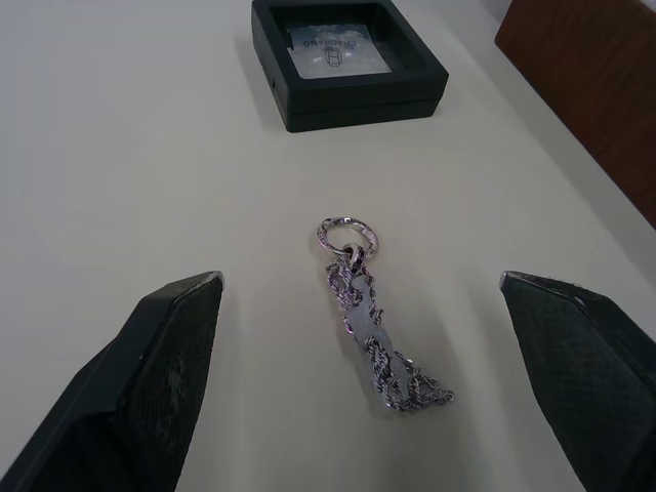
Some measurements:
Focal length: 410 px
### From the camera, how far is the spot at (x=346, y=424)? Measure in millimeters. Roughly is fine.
102 mm

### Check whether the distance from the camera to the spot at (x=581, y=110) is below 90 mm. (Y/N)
N

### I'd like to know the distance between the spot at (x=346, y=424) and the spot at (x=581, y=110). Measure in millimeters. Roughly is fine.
166 mm

